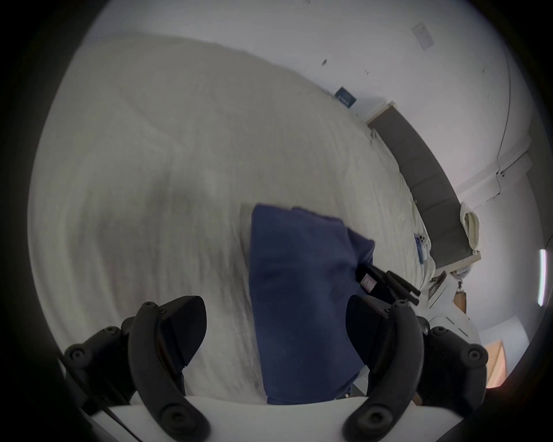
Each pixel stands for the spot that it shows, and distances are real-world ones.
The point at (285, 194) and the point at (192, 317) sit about 17.1 cm from each other.
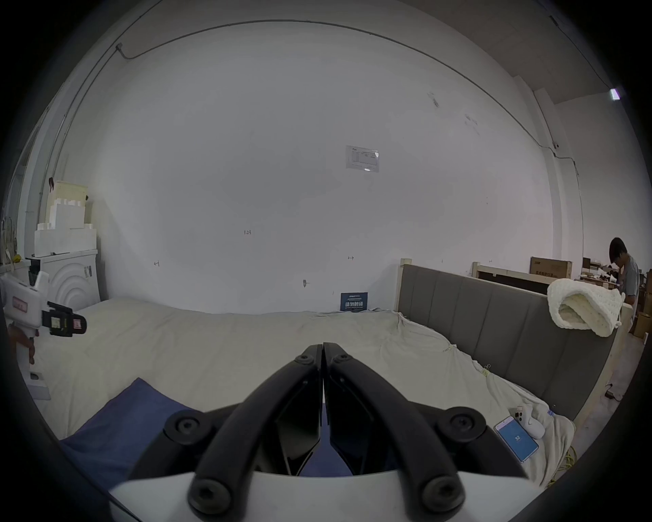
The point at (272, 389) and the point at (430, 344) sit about 80.6 cm from each other.
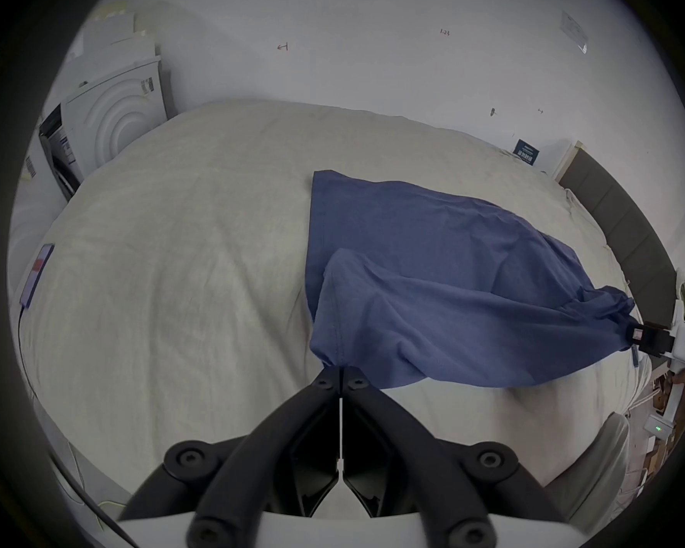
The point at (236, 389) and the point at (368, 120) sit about 81.2 cm from each other.
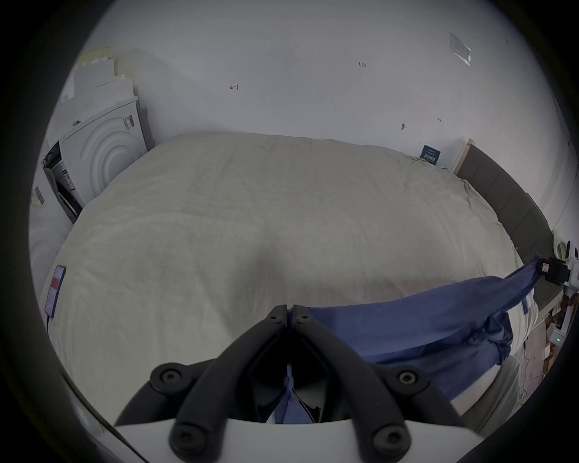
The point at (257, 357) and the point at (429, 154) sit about 140.2 cm from each other.
